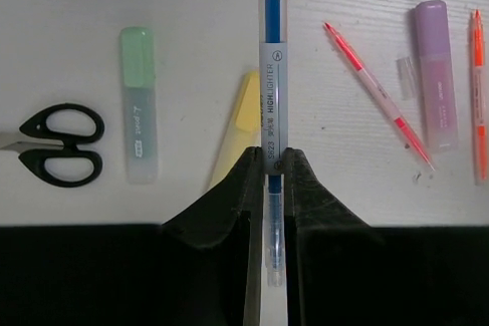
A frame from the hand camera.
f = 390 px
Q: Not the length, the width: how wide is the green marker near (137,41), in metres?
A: 0.023
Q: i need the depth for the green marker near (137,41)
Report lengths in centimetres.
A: 28.8
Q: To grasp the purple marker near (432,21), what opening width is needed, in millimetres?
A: 23
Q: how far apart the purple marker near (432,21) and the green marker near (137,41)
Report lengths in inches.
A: 8.7
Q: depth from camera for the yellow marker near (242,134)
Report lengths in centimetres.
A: 29.9
